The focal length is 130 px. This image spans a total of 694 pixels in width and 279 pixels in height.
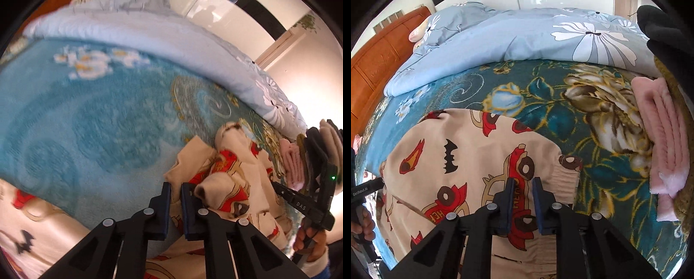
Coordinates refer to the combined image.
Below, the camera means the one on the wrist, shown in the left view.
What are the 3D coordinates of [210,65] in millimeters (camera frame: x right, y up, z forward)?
(88, 204, 259)

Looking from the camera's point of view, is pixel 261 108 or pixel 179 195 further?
pixel 261 108

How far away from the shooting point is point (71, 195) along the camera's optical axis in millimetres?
91

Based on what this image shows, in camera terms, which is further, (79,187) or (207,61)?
(207,61)

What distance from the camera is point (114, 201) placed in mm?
108

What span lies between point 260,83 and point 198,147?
0.480 meters

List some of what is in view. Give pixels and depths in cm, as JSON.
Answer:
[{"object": "blue blanket", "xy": [96, 129], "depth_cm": 12.9}]

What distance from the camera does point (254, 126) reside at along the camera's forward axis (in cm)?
30.6

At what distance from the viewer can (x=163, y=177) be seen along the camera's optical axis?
0.140 meters

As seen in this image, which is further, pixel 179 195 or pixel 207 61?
pixel 207 61

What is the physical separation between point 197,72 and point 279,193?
0.323 metres

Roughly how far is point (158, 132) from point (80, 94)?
125 millimetres

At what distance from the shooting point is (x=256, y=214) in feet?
0.383

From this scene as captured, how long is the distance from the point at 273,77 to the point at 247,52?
1.614 meters

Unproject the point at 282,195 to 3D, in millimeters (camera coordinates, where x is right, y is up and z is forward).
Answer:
(221, -91, 186)

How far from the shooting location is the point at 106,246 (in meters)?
0.046

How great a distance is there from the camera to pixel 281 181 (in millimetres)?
267

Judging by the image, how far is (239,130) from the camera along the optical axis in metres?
0.177
